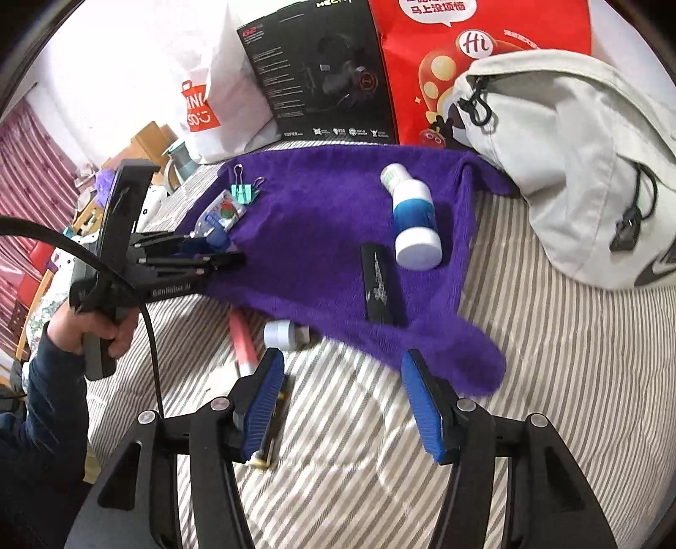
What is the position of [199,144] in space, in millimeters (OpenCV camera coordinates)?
(-273, -271, 382)

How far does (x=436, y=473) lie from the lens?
128 millimetres

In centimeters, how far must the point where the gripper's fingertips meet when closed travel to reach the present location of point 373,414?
6.1

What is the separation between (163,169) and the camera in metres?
0.707

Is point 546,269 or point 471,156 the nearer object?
point 546,269

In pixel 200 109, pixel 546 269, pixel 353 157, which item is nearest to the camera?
pixel 546 269

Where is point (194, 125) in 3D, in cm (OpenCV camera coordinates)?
(-26.2, -28.5, 33.6)

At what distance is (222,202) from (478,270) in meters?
0.286

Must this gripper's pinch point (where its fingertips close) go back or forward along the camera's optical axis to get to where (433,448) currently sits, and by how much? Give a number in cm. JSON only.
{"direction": "back", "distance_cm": 6.3}

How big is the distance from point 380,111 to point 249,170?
0.203 m

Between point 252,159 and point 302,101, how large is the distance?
0.116 m

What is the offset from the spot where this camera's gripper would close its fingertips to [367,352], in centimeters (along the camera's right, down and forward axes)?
(1.6, 0.9, 4.6)

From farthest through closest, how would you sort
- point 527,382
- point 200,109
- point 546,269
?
point 200,109 > point 546,269 > point 527,382

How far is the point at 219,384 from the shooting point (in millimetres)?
173

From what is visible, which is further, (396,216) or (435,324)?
(396,216)

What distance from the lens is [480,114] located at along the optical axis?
151mm

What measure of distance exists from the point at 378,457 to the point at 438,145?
319 millimetres

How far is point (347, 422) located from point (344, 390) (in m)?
0.023

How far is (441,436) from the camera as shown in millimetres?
64

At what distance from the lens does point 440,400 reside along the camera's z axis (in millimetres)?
76

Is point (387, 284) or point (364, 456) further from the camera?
point (387, 284)

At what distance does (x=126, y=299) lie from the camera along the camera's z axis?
0.143 meters

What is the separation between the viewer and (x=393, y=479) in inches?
5.22

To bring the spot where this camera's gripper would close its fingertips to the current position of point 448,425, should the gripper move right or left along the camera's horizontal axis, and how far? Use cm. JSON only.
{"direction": "right", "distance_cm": 3.1}

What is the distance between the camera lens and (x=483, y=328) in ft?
0.561

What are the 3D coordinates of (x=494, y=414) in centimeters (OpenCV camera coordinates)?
(10.1, 8.5, 13.7)

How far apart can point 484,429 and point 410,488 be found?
0.110m
